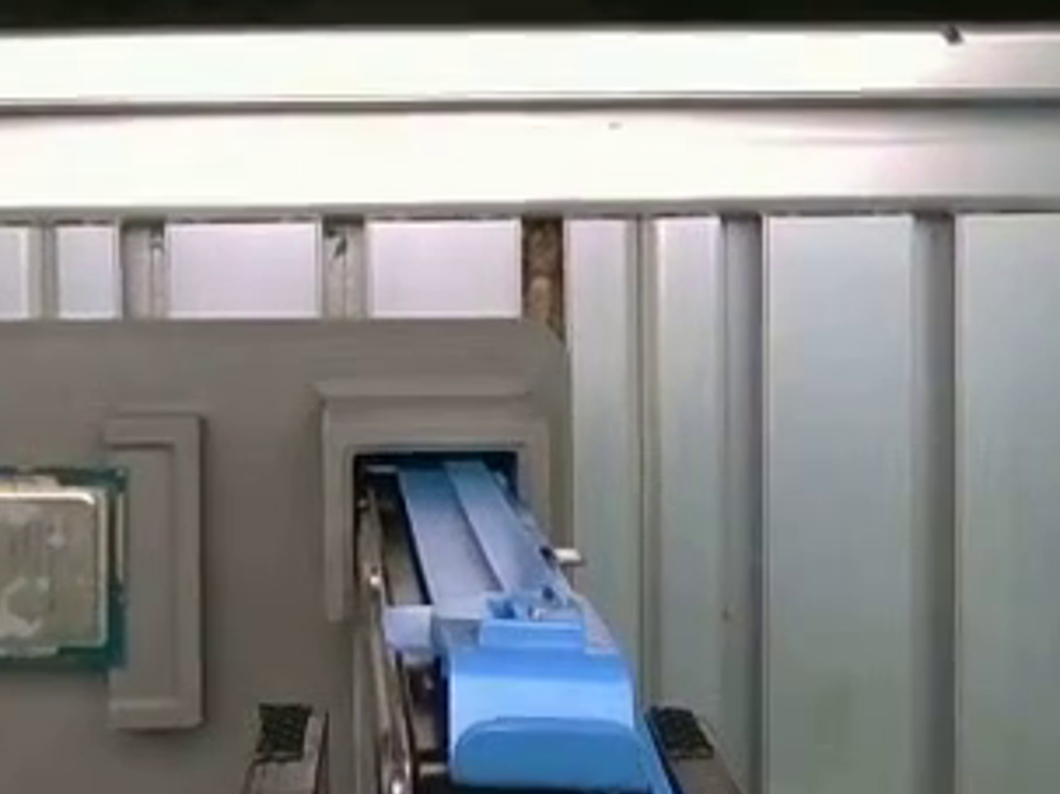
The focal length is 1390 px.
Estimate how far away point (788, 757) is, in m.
0.28
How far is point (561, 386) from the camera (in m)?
0.27
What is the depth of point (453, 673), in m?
0.13
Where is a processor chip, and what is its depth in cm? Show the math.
Location: (19, 536)
Edge pixels: (21, 664), (26, 472)
Span in pixels = √((26 - 21)² + (664 - 472)²) = 192 px
Physical span ≈ 3.6 cm
Depth = focal length × physical span / span in pixels = 1390 × 3.6 / 192 = 26.1 cm
